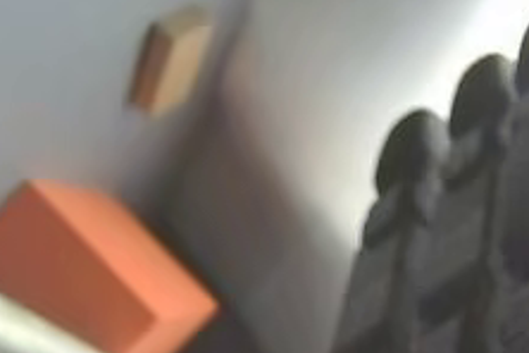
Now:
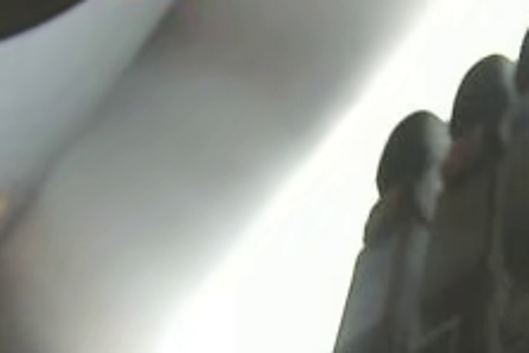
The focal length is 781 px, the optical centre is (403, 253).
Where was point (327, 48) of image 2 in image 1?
out of view
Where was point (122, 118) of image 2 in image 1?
out of view
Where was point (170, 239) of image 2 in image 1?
[383, 45]
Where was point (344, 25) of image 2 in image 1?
out of view
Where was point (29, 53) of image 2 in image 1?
out of view
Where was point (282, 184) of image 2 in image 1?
out of view
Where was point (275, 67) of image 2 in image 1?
out of view
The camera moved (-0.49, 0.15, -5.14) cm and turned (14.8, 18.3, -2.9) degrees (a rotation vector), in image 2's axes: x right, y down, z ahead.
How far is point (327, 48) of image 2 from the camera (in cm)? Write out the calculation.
Match in image 1: out of view, so can't triangulate
Depth ≈ 40.0 cm
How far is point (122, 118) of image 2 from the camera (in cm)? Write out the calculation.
Match in image 1: out of view, so can't triangulate
Depth ≈ 43.8 cm
